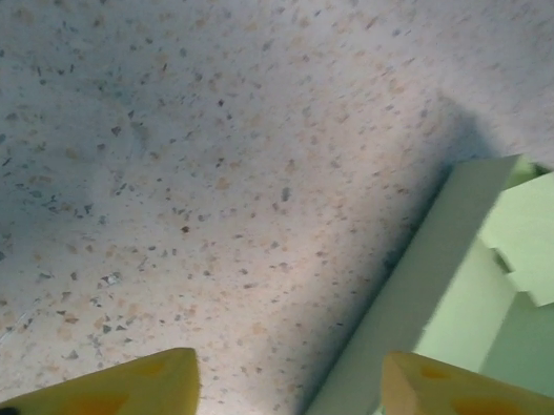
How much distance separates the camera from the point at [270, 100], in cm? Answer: The point at [270, 100] sits about 15.4 cm away.
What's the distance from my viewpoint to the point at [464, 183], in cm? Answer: About 18.9 cm from the camera.
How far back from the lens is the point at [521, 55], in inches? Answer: Close to 9.1 in.
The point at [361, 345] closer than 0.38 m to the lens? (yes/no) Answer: yes
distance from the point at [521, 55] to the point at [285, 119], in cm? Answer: Roughly 16.4 cm.
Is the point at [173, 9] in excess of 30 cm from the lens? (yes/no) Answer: no
